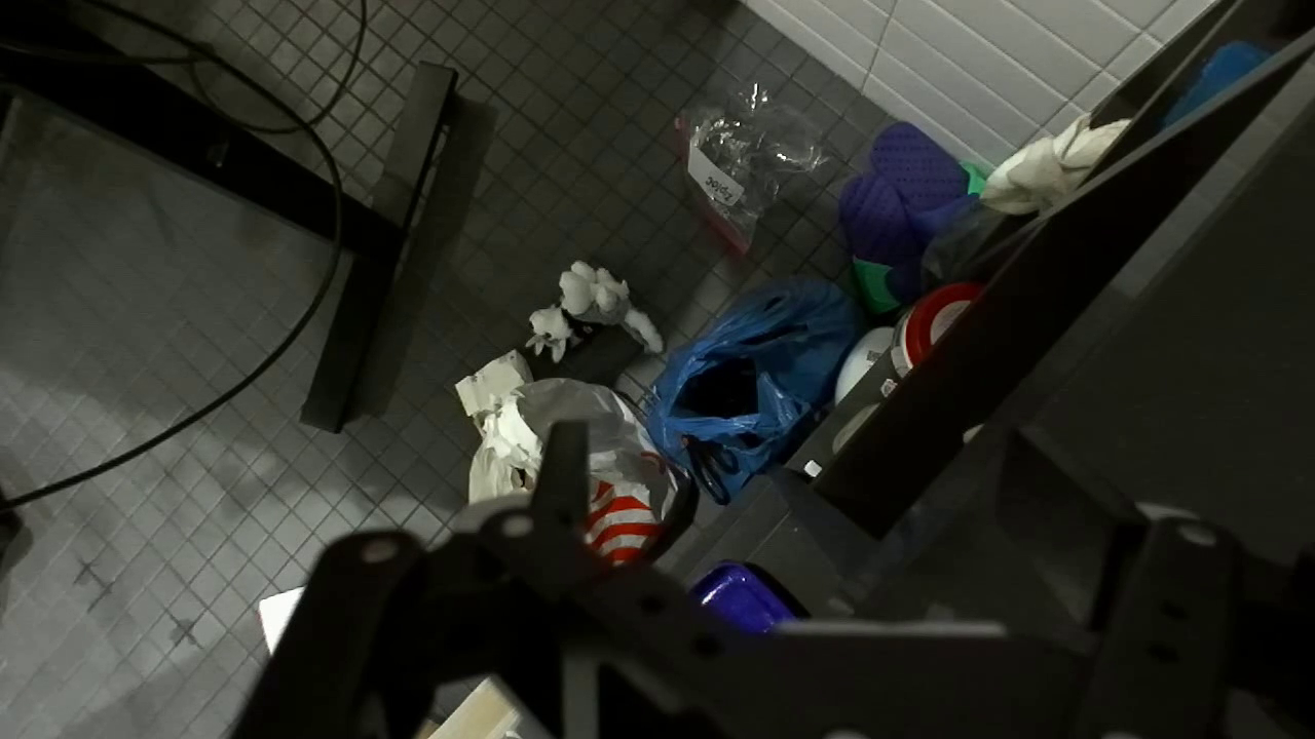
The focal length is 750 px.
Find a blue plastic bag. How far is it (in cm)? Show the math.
Position in the image: (746, 378)
Endpoints: (673, 460), (833, 285)
Span in pixels = √((833 - 673)² + (460 - 285)²) = 237 px
Real span ≈ 32.9 cm
Distance = focal length × real span / span in pixels = 750 × 32.9 / 237 = 104.1 cm
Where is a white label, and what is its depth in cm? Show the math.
Position in the image: (714, 181)
Endpoints: (689, 159), (736, 201)
Span in pixels = √((736 - 689)² + (201 - 159)²) = 63 px
Real span ≈ 9.5 cm
Distance = focal length × real span / span in pixels = 750 × 9.5 / 63 = 113.1 cm
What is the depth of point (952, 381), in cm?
51.2
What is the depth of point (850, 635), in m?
0.096
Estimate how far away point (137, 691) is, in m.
1.188
